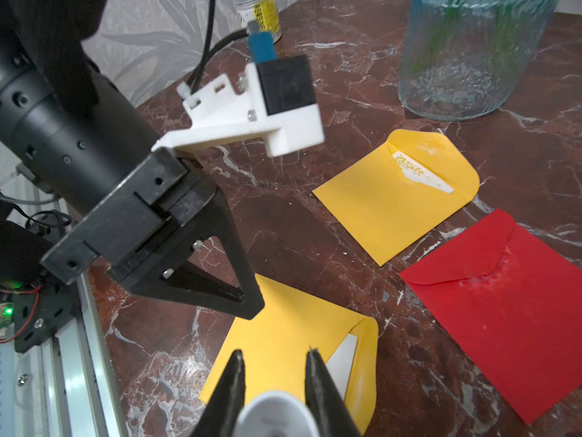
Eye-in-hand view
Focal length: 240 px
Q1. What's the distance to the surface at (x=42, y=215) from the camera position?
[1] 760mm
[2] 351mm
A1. [2] 351mm

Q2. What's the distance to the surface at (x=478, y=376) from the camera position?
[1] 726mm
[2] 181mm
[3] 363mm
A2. [2] 181mm

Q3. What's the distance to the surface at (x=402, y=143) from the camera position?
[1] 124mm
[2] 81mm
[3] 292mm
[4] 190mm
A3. [3] 292mm

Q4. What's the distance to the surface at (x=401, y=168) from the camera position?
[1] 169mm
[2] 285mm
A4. [2] 285mm

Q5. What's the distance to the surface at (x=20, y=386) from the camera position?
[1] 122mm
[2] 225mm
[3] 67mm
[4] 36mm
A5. [2] 225mm

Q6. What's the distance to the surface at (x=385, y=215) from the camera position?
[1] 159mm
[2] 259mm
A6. [2] 259mm

